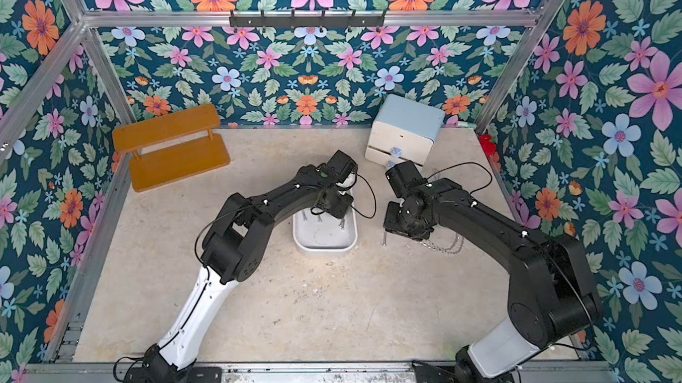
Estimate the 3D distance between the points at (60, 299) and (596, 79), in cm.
135.5
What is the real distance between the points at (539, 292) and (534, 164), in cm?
68.2
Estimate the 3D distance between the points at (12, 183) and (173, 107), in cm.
53.7
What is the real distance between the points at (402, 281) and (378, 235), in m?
0.128
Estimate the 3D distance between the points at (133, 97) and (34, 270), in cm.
57.9
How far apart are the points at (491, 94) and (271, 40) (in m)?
0.713
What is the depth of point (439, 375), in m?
0.758
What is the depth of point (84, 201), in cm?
101.1
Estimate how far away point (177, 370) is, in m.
0.642
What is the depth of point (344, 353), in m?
0.798
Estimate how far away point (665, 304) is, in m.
0.665
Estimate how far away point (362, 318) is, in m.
0.841
